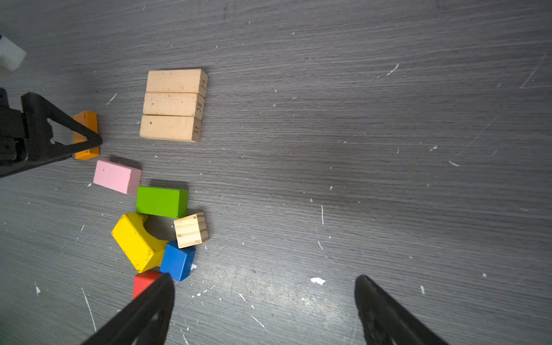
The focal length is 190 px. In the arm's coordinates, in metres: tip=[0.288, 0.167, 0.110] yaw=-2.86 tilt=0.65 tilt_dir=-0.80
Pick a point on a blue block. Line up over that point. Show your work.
Blue block: pixel (177, 261)
Where the gripper would land: (296, 239)
Offset right in the image ≈ -0.124 m
Offset up in the image ≈ -0.027 m
Image right, in the arm's axes = (cos(yaw), sin(yaw)) = (cos(-2.86), sin(-2.86)) = (-0.961, -0.278)
Image up, in the arm's axes = (-sin(yaw), cos(yaw)) = (0.278, -0.961)
Move = offset right · image right + offset up · image up = -0.124 · (-0.961, -0.278) + (-0.027) · (0.278, -0.961) = (0.112, 0.060) m
New position = tip + move = (0.288, 0.167) + (0.112, 0.060) = (0.400, 0.227) m
Distance to move = √(0.112² + 0.060²) = 0.127 m
Lined up before the move (within 0.02 m)? 0.127 ≥ 0.02, so no
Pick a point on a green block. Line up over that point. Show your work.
Green block: pixel (158, 201)
Where the gripper would land: (296, 239)
Offset right in the image ≈ -0.152 m
Offset up in the image ≈ 0.033 m
Image right, in the arm's axes = (cos(yaw), sin(yaw)) = (cos(-2.86), sin(-2.86)) = (-0.961, -0.278)
Image up, in the arm's axes = (-sin(yaw), cos(yaw)) = (0.278, -0.961)
Move = offset right · image right + offset up · image up = -0.152 · (-0.961, -0.278) + 0.033 · (0.278, -0.961) = (0.155, 0.011) m
New position = tip + move = (0.288, 0.167) + (0.155, 0.011) = (0.443, 0.178) m
Distance to move = √(0.155² + 0.011²) = 0.155 m
Lined up before the move (within 0.02 m)? 0.155 ≥ 0.02, so no
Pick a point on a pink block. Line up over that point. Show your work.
Pink block: pixel (116, 176)
Where the gripper would land: (296, 239)
Offset right in the image ≈ -0.219 m
Offset up in the image ≈ 0.061 m
Image right, in the arm's axes = (cos(yaw), sin(yaw)) = (cos(-2.86), sin(-2.86)) = (-0.961, -0.278)
Image up, in the arm's axes = (-sin(yaw), cos(yaw)) = (0.278, -0.961)
Move = offset right · image right + offset up · image up = -0.219 · (-0.961, -0.278) + 0.061 · (0.278, -0.961) = (0.227, 0.002) m
New position = tip + move = (0.288, 0.167) + (0.227, 0.002) = (0.515, 0.169) m
Distance to move = √(0.227² + 0.002²) = 0.227 m
Lined up before the move (within 0.02 m)? 0.227 ≥ 0.02, so no
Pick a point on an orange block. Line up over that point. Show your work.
Orange block: pixel (85, 118)
Where the gripper would land: (296, 239)
Offset right in the image ≈ -0.282 m
Offset up in the image ≈ 0.138 m
Image right, in the arm's axes = (cos(yaw), sin(yaw)) = (cos(-2.86), sin(-2.86)) = (-0.961, -0.278)
Image up, in the arm's axes = (-sin(yaw), cos(yaw)) = (0.278, -0.961)
Move = offset right · image right + offset up · image up = -0.282 · (-0.961, -0.278) + 0.138 · (0.278, -0.961) = (0.309, -0.054) m
New position = tip + move = (0.288, 0.167) + (0.309, -0.054) = (0.597, 0.113) m
Distance to move = √(0.309² + (-0.054)²) = 0.314 m
Lined up before the move (within 0.02 m)? 0.314 ≥ 0.02, so no
